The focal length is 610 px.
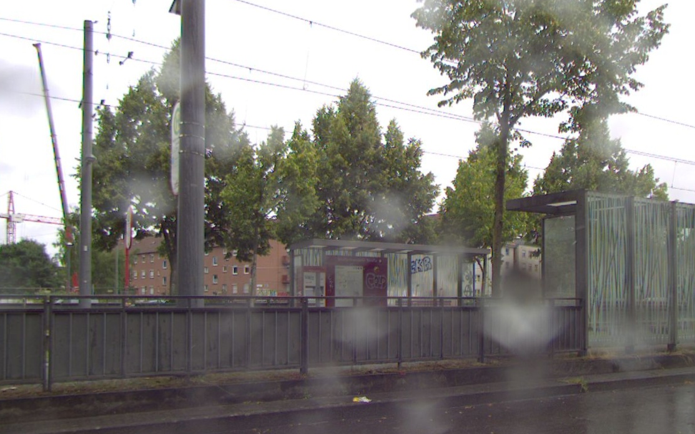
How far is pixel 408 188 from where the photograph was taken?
35.8 metres

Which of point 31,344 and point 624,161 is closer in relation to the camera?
point 31,344

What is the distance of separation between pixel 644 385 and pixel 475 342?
2.67 m

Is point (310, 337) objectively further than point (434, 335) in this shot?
No

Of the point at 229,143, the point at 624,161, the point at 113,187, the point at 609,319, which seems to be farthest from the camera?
the point at 624,161

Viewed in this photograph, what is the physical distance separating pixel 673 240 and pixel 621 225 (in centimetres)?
145

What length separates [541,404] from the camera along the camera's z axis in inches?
370

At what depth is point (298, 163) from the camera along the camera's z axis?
2007 cm

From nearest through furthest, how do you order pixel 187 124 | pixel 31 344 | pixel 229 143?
pixel 31 344 → pixel 187 124 → pixel 229 143

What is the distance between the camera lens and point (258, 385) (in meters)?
7.08

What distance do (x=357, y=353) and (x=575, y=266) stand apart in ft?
14.4

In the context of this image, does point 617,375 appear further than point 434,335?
Yes

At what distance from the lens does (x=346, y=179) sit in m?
32.8

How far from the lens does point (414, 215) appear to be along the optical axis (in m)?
35.2

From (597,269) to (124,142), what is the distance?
86.1ft

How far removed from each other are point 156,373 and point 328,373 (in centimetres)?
202

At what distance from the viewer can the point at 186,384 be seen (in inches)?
265

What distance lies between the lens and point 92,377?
658 cm

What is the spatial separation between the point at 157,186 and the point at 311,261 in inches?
422

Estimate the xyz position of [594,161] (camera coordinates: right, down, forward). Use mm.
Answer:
(17525, -3801, 43763)

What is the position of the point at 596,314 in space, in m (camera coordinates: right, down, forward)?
(4.21, 1.57, 10.15)

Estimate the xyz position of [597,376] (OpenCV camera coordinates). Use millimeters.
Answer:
(3805, 2329, 9023)

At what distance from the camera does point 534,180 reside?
45.1 metres
